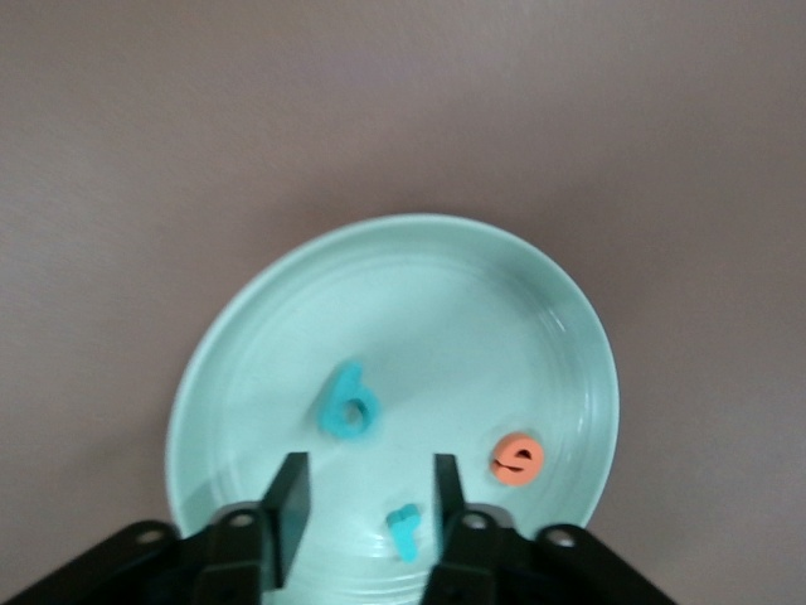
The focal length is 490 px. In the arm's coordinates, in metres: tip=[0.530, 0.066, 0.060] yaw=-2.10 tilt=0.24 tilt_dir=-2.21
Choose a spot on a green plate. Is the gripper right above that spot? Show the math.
Green plate: at (416, 304)
Spot straight below the gripper: (350, 421)
Error right in the picture: about 0.032 m
Error up in the picture: about 0.051 m
Picture right, in the arm's axes = (cos(yaw), sin(yaw)) = (cos(-2.10), sin(-2.10)) = (-0.505, -0.863)
Picture up, in the arm's axes = (-sin(yaw), cos(yaw)) = (0.863, -0.505)
Move = error right * picture right + error up * picture up = 0.032 * (-0.505, -0.863) + 0.051 * (0.863, -0.505) = (0.028, -0.053) m
Target = tip + move = (0.530, 0.066) + (0.028, -0.053) = (0.558, 0.013) m
Distance to move = sqrt(0.028^2 + (-0.053)^2) = 0.060 m
Lined up (within 0.02 m)? 0.060 >= 0.02, so no
